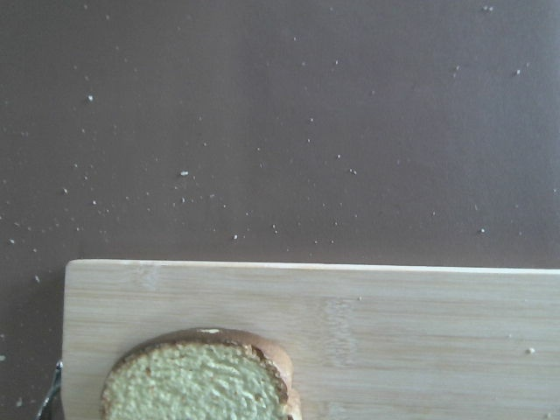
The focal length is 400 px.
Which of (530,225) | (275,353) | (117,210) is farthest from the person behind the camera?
(117,210)

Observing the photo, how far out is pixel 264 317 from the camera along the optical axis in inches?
8.40

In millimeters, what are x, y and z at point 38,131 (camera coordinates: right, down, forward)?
(-155, -49, 258)

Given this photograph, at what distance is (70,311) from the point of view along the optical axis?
22.3cm

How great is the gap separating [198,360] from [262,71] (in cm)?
16.8

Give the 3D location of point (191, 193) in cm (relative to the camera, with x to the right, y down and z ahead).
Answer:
(-5.5, -0.9, 24.8)

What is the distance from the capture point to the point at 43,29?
26.1cm

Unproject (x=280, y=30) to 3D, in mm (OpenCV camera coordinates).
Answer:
(0, -109, 247)

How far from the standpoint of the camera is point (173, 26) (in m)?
0.253

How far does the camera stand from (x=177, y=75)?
0.826 feet

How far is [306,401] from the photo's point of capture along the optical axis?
8.24 inches

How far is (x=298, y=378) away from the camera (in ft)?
0.689

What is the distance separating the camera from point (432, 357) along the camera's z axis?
205mm

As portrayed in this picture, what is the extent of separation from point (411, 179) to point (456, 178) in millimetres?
25

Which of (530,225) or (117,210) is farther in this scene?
(117,210)

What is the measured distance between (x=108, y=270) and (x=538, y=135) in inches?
10.01

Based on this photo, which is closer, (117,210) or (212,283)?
(212,283)

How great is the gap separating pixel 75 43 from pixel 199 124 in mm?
99

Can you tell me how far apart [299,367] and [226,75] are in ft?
0.573

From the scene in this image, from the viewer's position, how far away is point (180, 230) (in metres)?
0.247

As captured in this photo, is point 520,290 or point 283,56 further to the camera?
point 283,56

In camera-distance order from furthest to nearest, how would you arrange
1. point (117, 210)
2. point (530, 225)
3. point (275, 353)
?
1. point (117, 210)
2. point (530, 225)
3. point (275, 353)

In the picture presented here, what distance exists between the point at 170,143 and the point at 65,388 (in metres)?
0.150
